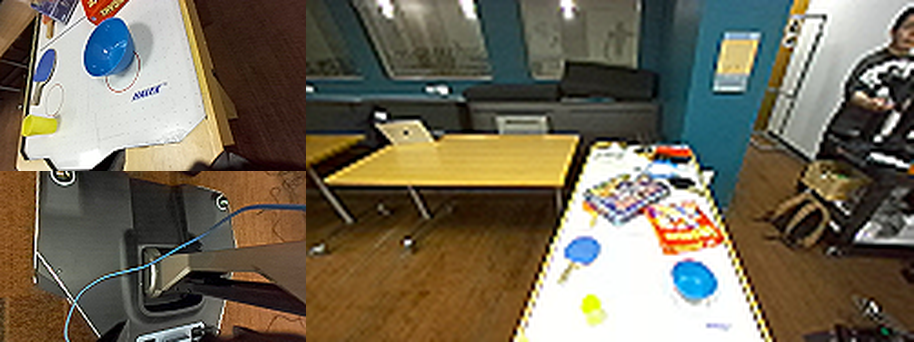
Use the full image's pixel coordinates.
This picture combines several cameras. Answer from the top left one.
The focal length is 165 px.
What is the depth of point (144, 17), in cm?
42.4
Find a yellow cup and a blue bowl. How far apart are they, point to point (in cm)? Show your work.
Yellow cup: at (38, 124), depth: about 51.8 cm
Blue bowl: at (108, 47), depth: about 46.3 cm
Offset in the image plane: about 32.7 cm
Depth offset = 51.8 - 46.3 = 5.5 cm
Straight-line distance = sqrt(offset in the image plane^2 + depth offset^2) = sqrt(32.7^2 + 5.5^2) = 33.2 cm
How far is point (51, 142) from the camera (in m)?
0.560
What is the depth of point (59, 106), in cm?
57.8
